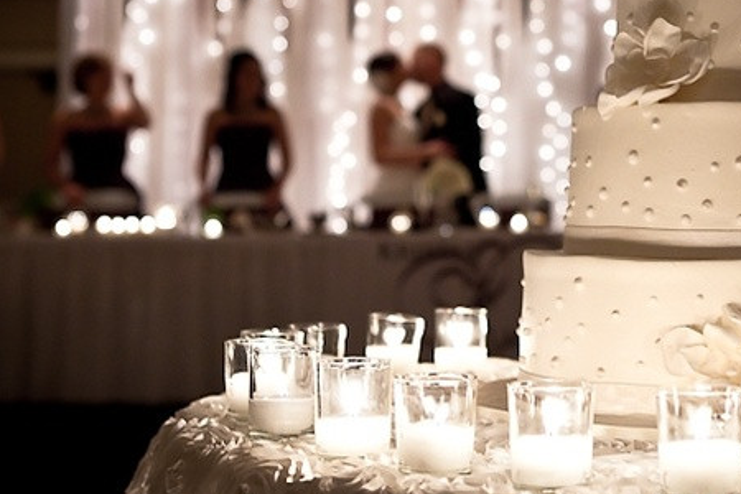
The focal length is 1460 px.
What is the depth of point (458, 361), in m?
3.150
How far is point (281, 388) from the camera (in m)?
2.430
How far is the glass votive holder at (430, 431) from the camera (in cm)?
210.4
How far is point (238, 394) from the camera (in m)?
2.613
